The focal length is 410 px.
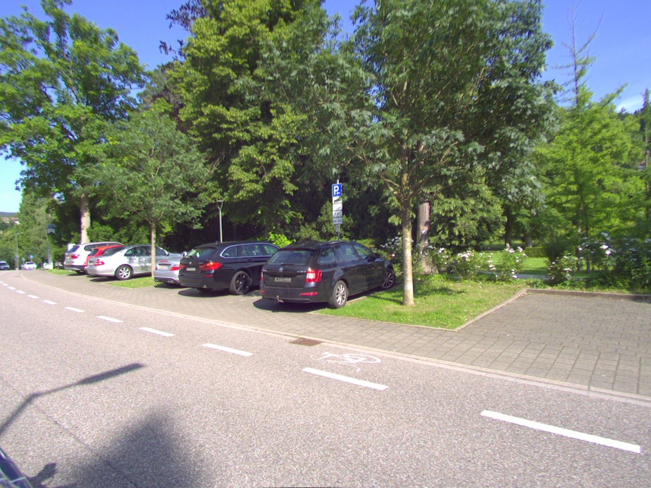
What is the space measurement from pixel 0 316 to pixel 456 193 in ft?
34.3

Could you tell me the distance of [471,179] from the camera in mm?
8128

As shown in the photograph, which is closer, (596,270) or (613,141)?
(596,270)

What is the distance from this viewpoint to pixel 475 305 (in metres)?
8.40

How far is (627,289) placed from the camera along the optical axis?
9.07 metres

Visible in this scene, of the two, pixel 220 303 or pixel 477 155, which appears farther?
pixel 220 303

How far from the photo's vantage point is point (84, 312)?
31.1 feet

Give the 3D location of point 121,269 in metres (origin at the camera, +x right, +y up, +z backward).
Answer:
(-8.57, -1.02, -16.70)

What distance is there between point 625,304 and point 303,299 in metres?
6.21

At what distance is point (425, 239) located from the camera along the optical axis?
21.4 metres

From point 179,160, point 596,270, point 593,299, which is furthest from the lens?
point 179,160

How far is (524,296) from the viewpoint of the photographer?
9.25 meters

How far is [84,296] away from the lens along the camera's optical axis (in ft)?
42.1

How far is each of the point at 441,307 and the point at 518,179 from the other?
9.09 feet

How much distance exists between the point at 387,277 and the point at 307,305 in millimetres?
2978

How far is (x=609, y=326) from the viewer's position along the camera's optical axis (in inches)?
250

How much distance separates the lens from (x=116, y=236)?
2871 cm

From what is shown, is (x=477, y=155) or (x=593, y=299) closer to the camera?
(x=477, y=155)

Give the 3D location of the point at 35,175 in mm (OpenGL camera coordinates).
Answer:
(-22232, 5063, -30091)

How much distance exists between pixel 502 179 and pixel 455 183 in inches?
36.6

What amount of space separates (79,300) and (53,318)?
366 centimetres

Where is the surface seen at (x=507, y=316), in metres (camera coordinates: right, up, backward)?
(3.26, -1.27, -7.46)

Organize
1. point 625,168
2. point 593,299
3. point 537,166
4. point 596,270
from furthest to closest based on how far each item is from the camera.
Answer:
point 625,168 → point 596,270 → point 593,299 → point 537,166
